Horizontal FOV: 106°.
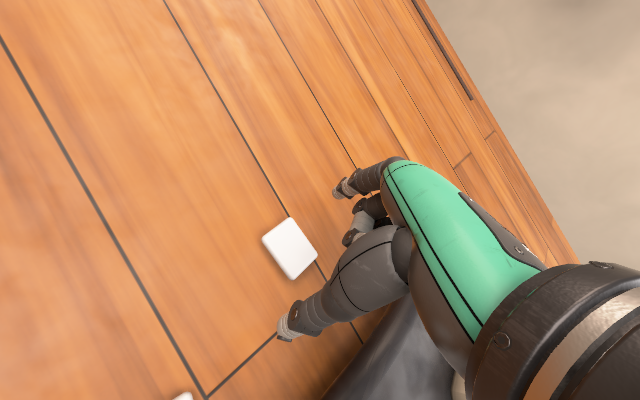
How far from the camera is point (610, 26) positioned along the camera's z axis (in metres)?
1.31

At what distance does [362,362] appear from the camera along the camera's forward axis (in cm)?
20.3

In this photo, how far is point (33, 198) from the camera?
154mm

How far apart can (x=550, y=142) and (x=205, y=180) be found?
2.22m

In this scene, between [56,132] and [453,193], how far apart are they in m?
0.25

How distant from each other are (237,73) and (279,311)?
254 millimetres

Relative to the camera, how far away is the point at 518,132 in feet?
5.71

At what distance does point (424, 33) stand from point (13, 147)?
0.83m

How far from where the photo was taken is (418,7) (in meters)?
0.71

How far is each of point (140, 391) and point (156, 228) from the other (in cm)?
10.4

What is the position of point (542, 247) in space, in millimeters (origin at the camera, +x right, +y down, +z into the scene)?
(576, 123, 634)

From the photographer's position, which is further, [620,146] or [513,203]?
[620,146]

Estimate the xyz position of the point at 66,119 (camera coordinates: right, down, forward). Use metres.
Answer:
(-0.183, -0.058, 0.177)

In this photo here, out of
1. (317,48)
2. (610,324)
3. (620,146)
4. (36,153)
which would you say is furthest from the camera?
(620,146)

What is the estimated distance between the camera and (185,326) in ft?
0.57

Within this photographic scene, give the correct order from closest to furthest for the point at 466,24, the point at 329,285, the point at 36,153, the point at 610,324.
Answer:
the point at 610,324 < the point at 329,285 < the point at 36,153 < the point at 466,24

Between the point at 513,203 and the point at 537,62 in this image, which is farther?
the point at 537,62

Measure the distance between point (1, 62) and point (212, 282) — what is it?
0.686 feet

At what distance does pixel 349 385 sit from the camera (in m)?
0.19

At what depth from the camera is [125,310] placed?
161 millimetres

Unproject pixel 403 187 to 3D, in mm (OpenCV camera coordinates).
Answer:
(38, -6, 110)

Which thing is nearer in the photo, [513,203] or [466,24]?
[513,203]

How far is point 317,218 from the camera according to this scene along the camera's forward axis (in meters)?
0.27
